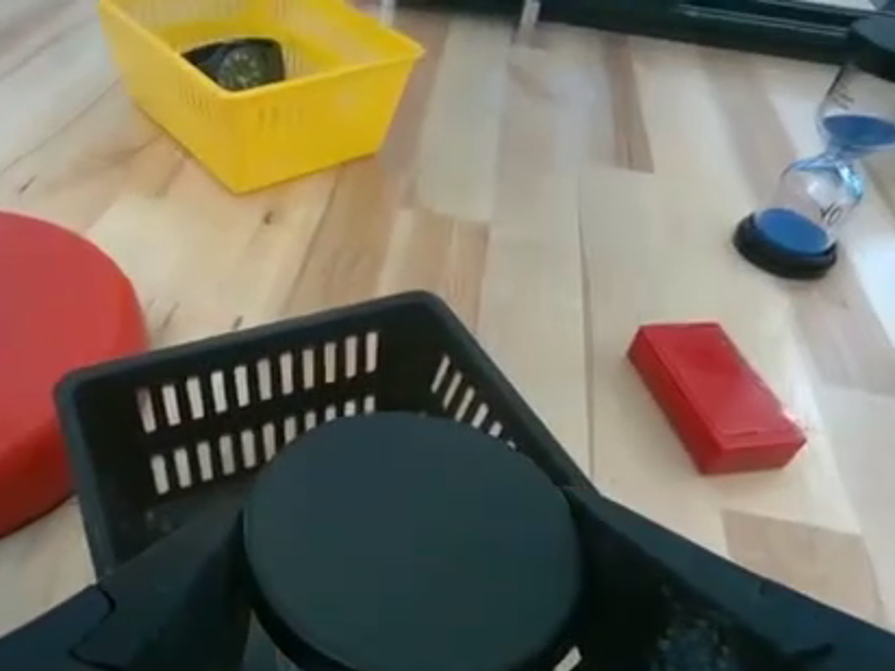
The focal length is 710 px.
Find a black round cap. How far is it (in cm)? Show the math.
Location: (407, 541)
Endpoints: (248, 562), (578, 562)
Span in the image = 578 - 248 = 330 px
Real span ~ 4.2 cm
Distance = focal length * real span / span in the image = 710 * 4.2 / 330 = 9.0 cm
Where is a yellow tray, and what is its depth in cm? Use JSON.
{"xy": [283, 135], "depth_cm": 32.4}
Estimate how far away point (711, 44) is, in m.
0.526
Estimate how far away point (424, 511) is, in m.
0.093
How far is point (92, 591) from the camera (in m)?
0.072
